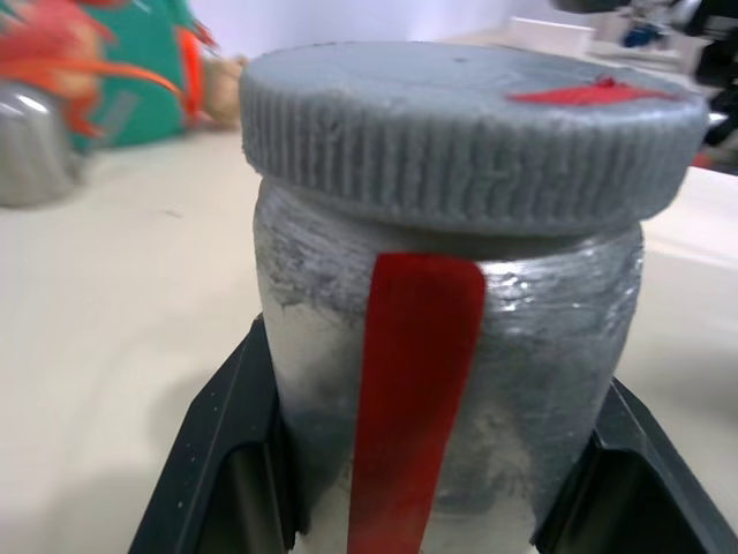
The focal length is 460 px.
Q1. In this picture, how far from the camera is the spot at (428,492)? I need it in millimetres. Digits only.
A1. 58

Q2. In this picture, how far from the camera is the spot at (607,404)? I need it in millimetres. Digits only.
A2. 66

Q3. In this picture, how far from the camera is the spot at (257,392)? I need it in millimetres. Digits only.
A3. 65

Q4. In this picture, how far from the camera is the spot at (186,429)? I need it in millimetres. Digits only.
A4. 60

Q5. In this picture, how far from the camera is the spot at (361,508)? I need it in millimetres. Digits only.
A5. 60

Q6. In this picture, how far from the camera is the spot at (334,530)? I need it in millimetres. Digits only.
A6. 64

